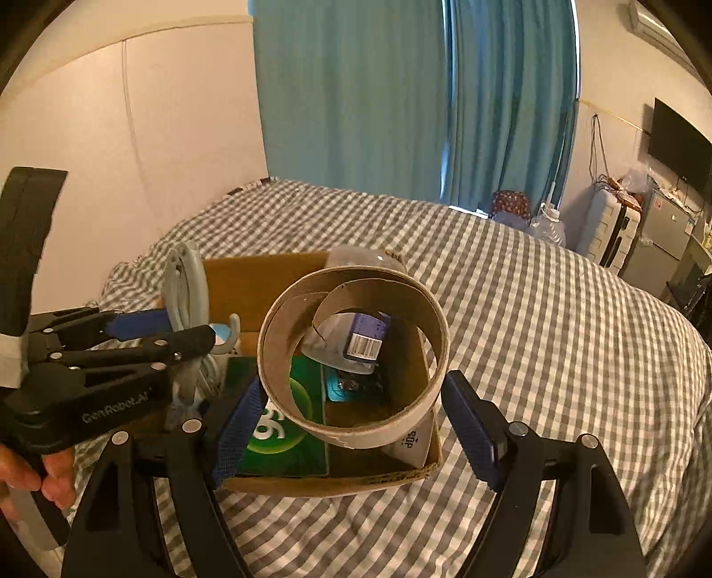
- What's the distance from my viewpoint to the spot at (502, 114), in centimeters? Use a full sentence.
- The distance from the camera to the spot at (502, 114) is 133.0 cm.
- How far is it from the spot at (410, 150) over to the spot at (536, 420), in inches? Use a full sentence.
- The real-world distance between the spot at (410, 150) and the spot at (536, 420) is approximately 56.3 in.
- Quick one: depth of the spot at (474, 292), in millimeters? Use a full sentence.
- Along the camera's viewing axis, the spot at (474, 292) is 306 mm out.
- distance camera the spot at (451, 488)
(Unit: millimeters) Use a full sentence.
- From where the picture was taken, the spot at (451, 488) is about 170 mm away.
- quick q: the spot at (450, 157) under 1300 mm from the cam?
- Nope
